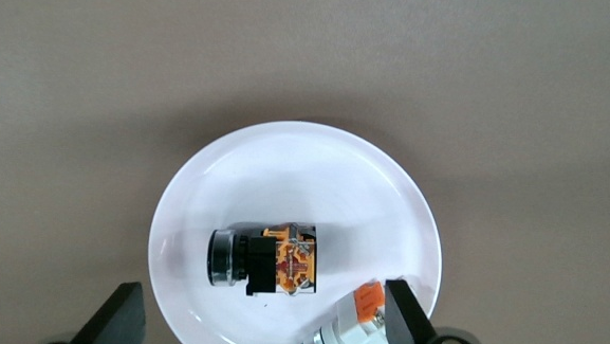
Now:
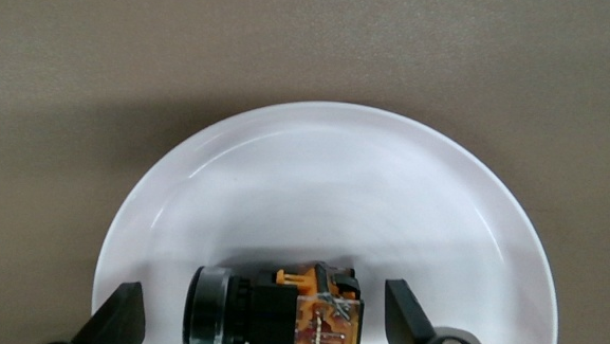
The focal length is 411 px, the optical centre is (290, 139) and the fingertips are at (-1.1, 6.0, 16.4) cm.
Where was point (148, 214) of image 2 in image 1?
[180, 197]
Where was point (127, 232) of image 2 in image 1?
[167, 210]
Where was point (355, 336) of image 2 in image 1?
[313, 264]
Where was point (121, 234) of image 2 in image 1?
[163, 211]
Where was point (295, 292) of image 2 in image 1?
[274, 240]
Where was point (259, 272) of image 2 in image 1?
[253, 230]
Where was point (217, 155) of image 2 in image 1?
[222, 156]
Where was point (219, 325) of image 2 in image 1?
[229, 263]
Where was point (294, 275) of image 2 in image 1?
[275, 231]
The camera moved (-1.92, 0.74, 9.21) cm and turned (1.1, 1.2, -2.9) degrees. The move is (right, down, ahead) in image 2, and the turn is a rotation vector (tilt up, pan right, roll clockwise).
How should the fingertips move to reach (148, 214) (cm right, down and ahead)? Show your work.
In image 1: (180, 197)
Lens distortion: small
Corrected for the turn = (180, 197) rotated by (-1.1, -1.2, 2.9) degrees = (167, 200)
Shift in x = 167 - 148 = 19 px
Pixels from centre = 167 - 290 = -123 px
Depth = (focal length * move right - pixels from centre * move ahead) / shift = (411 * (-1.92) - (-123) * 9.21) / 19 = (-789.12 - (-1132.83)) / 19 = 343.71 / 19 = 18.1 cm
Right of the camera = (x - centre x) * depth / focal length = (148 - 290) * 18.1 / 411 = -6.3 cm
Down from the camera = (y - centre y) * depth / focal length = (214 - 139) * 18.1 / 411 = 3.3 cm
From the fingertips = (right, down, depth) - fingertips = (-6.3, 3.3, 18.1) - (-1.1, 6.0, 16.4) = (-5.2, -2.7, 1.7) cm
Is that point where the fingertips would close? no
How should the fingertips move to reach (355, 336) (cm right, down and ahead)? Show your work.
In image 1: (313, 264)
Lens distortion: small
Corrected for the turn = (313, 264) rotated by (-1.1, -1.2, 2.9) degrees = (298, 273)
Shift in y = 273 - 336 = -63 px
Pixels from centre = 273 - 139 = 134 px
Depth = (focal length * move down - pixels from centre * move ahead) / shift = (411 * 0.74 - 134 * 9.21) / (-63) = (304.14 - 1234.14) / (-63) = -930 / (-63) = 14.8 cm
Right of the camera = (x - centre x) * depth / focal length = (355 - 290) * 14.8 / 411 = 2.3 cm
Down from the camera = (y - centre y) * depth / focal length = (336 - 139) * 14.8 / 411 = 7.1 cm
From the fingertips = (right, down, depth) - fingertips = (2.3, 7.1, 14.8) - (-1.1, 6.0, 16.4) = (3.4, 1.1, -1.6) cm
Is that point where the fingertips would close? maybe
